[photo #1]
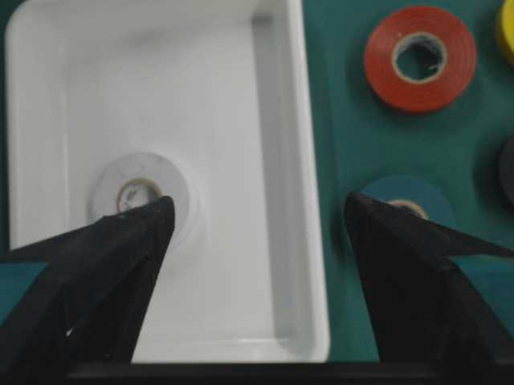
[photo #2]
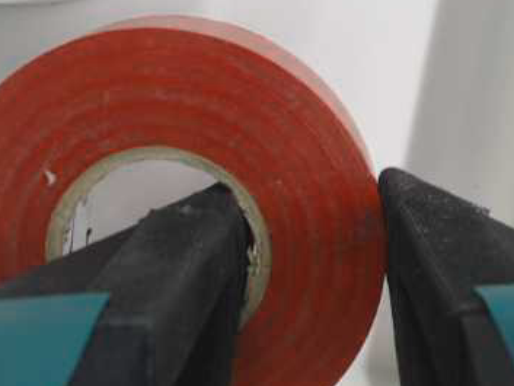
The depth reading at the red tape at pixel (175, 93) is 12.9 centimeters.
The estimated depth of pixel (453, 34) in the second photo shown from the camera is 19.1 centimeters.
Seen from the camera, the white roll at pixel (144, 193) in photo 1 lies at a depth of 37.7 centimeters.
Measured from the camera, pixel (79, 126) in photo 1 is 41.1 centimeters away.
